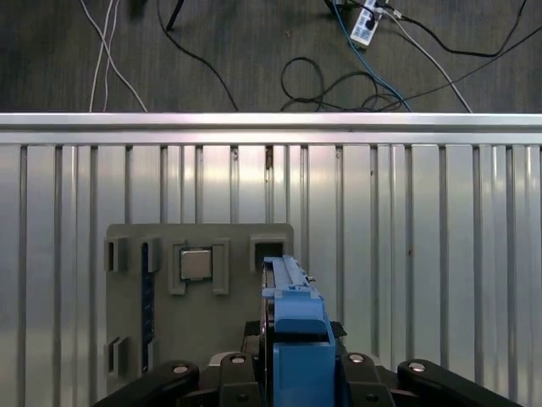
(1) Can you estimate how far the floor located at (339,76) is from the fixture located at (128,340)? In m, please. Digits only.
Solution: 1.154
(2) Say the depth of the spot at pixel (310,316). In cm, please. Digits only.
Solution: 12.1
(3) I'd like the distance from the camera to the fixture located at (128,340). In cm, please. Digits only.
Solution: 36.7
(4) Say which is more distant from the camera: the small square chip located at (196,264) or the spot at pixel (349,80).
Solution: spot at pixel (349,80)
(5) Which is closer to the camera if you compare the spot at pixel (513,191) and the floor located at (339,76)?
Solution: spot at pixel (513,191)
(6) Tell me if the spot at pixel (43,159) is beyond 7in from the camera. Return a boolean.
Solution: true
